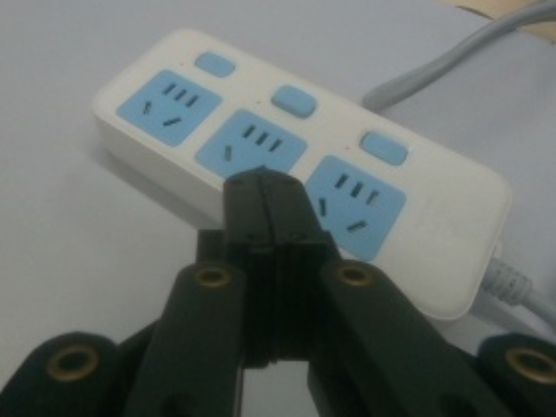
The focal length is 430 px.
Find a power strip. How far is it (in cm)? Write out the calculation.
Location: (208, 114)
Opposite edges: (113, 81), (489, 255)
Size in the image = sqrt((489 - 113)^2 + (255 - 81)^2) = 414 px
Real size: about 16.4 cm
Depth = focal length * real size / size in the image = 430 * 16.4 / 414 = 17.0 cm
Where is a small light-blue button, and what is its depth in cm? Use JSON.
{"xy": [293, 100], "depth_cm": 18.5}
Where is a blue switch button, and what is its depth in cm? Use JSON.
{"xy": [381, 146], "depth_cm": 17.5}
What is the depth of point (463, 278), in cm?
14.3
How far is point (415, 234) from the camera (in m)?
0.153
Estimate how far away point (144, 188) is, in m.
0.199
